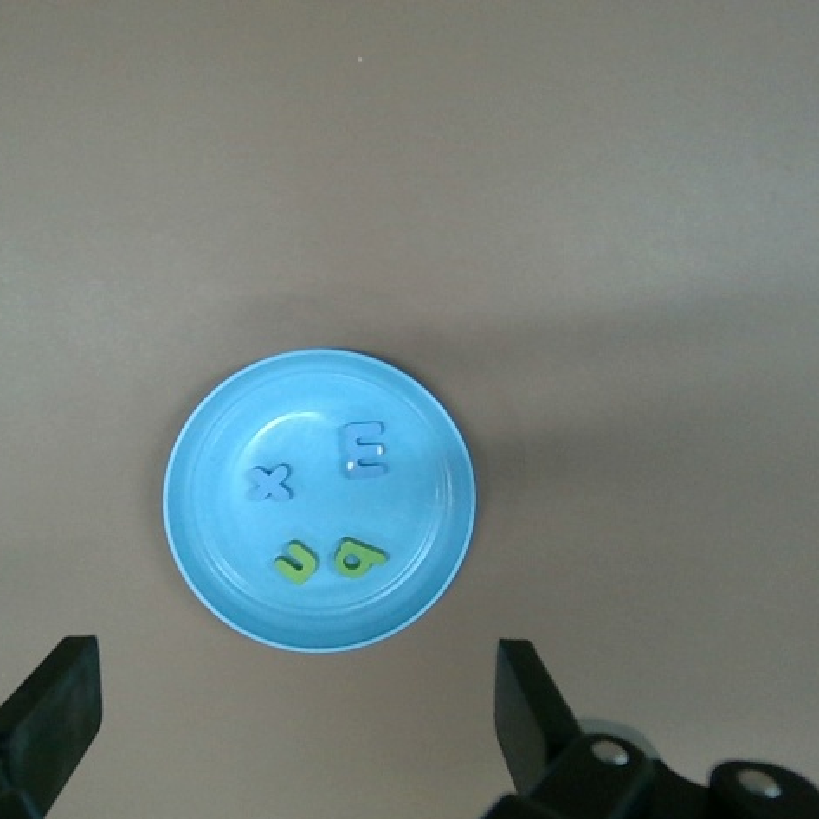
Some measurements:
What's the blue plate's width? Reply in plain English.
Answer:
I'd estimate 19.8 cm.
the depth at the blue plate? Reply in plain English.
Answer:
Maybe 45.1 cm.
